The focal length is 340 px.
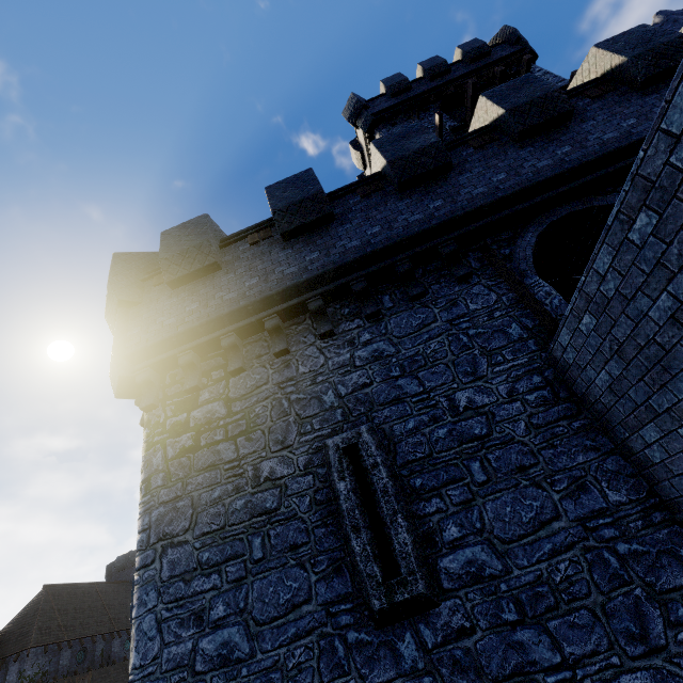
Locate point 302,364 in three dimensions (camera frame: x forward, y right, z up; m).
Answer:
(6.81, -0.78, -0.46)

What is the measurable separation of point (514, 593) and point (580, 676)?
850 mm

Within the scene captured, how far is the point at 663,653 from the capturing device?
11.9 feet

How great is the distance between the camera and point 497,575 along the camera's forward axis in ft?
14.1

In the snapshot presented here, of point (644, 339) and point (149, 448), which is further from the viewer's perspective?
point (149, 448)

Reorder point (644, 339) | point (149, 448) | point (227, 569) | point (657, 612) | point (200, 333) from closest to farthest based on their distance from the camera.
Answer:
point (644, 339) < point (657, 612) < point (227, 569) < point (149, 448) < point (200, 333)

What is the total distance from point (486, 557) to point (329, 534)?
2.15 m

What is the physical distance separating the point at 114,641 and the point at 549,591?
51233 millimetres

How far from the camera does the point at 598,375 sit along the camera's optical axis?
4.49 m

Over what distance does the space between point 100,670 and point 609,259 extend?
167 feet

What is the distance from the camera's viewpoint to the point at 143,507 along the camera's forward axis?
616cm

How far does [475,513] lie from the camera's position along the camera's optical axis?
4723 millimetres

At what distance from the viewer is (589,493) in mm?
4520

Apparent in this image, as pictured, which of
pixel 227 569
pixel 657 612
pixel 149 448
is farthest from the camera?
pixel 149 448

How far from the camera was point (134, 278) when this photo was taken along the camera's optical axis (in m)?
8.83

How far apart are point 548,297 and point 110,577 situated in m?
61.3

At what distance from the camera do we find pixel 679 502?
3988 mm

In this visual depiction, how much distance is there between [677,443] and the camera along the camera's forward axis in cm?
368

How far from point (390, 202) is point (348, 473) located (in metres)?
6.12

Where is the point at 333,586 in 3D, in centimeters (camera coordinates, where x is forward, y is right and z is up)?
(469, -11, -336)

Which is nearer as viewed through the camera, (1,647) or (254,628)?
(254,628)

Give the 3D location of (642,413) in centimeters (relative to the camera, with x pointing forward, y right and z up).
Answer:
(399, 352, -84)

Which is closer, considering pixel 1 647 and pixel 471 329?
pixel 471 329
